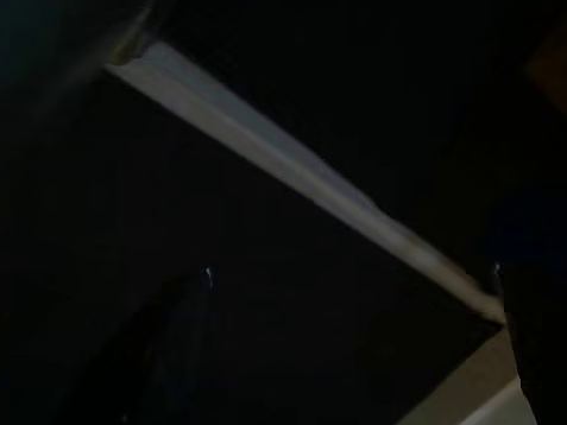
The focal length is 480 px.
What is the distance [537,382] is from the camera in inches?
3.21

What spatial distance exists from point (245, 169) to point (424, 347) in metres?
0.488

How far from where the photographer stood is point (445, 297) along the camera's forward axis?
33.47 inches

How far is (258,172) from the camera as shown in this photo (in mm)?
699

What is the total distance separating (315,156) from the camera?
2.293 feet

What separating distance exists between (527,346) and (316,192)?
64.2 cm

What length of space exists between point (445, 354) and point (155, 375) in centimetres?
91.9

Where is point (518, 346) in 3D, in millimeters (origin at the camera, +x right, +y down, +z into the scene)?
(45, 26, 90)

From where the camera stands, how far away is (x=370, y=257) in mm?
794

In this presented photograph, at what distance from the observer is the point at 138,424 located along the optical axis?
0.248 ft

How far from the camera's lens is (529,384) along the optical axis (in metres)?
0.085

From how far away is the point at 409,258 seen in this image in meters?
0.807

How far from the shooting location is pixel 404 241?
0.794 metres

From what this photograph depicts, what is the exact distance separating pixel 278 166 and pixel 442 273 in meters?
0.360

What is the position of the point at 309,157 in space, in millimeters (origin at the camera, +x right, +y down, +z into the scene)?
(39, -80, 699)

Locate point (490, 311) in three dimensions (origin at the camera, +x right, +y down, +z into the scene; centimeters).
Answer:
(38.6, 18.5, 87.5)
